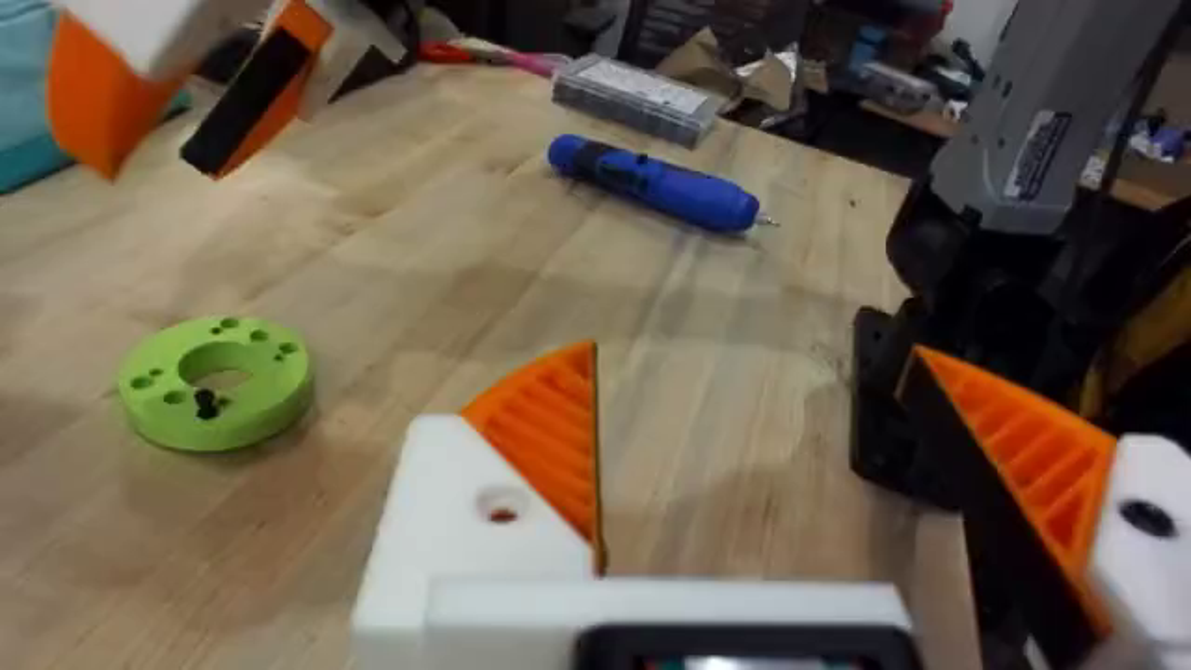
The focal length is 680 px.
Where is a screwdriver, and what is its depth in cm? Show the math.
Position in the image: (650, 183)
Endpoints: (547, 149), (761, 220)
Apparent span = sqrt((761 - 547)^2 + (220 - 149)^2) = 225 px
Physical span: about 21.1 cm
Distance = focal length * physical span / apparent span = 680 * 21.1 / 225 = 63.8 cm
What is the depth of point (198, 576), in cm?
28.1
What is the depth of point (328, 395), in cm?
37.5
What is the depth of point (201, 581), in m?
0.280
